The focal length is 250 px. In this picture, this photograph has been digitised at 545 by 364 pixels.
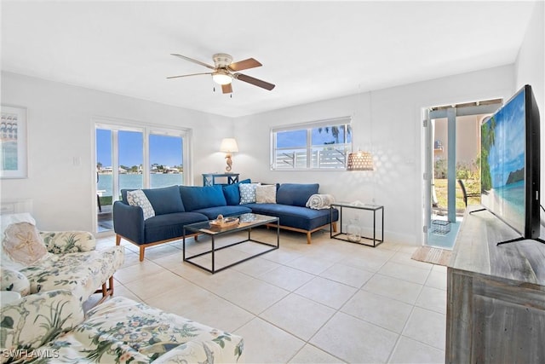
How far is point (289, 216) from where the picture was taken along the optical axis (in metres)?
4.05

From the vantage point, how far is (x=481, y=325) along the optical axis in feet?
3.24

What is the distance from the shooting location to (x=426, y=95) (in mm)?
3611

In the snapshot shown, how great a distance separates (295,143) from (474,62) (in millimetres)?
3070

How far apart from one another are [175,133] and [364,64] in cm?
388

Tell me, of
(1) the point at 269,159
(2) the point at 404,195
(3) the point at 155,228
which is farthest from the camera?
(1) the point at 269,159

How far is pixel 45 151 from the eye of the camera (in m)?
3.57

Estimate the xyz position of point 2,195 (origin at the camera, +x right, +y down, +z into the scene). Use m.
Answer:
(-3.51, 0.18, 3.26)

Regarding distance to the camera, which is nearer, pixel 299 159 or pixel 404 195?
pixel 404 195

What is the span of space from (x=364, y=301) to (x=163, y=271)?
214cm

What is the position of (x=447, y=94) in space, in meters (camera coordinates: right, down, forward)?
(2.41, -1.21, 3.44)

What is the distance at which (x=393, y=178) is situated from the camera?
3943 mm

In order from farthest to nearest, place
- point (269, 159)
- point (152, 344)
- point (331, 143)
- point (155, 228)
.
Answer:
point (269, 159) > point (331, 143) > point (155, 228) > point (152, 344)

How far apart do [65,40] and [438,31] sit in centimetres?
358

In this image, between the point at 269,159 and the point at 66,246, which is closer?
the point at 66,246

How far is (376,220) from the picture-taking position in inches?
163

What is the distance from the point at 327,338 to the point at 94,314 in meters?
1.41

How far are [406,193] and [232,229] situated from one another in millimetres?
2689

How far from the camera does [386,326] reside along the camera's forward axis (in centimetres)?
184

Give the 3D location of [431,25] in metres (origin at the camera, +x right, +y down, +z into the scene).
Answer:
(1.41, -1.39, 2.22)

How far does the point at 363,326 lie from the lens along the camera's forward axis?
6.04ft

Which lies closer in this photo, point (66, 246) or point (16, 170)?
point (66, 246)

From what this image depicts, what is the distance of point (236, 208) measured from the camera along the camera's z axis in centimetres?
450
